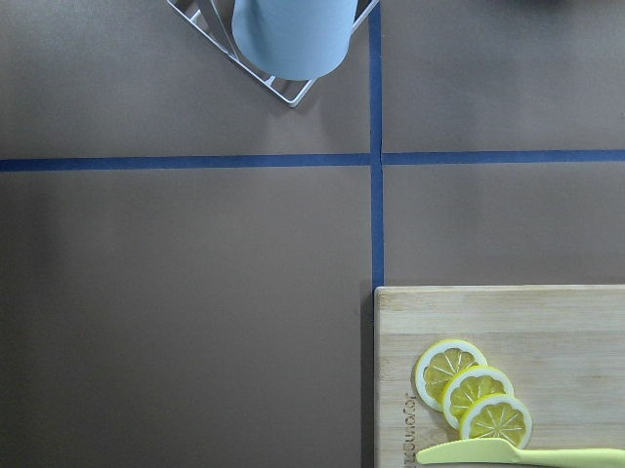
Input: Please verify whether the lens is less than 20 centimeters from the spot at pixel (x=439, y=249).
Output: Nope
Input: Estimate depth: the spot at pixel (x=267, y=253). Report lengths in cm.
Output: Approximately 37.7 centimeters
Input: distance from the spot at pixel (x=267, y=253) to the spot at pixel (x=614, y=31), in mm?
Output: Approximately 344 millimeters
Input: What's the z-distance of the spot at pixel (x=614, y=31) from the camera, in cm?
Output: Approximately 37.6 centimeters
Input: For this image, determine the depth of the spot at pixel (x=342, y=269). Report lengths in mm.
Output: Approximately 378 millimeters
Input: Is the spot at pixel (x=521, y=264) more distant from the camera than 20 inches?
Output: Nope
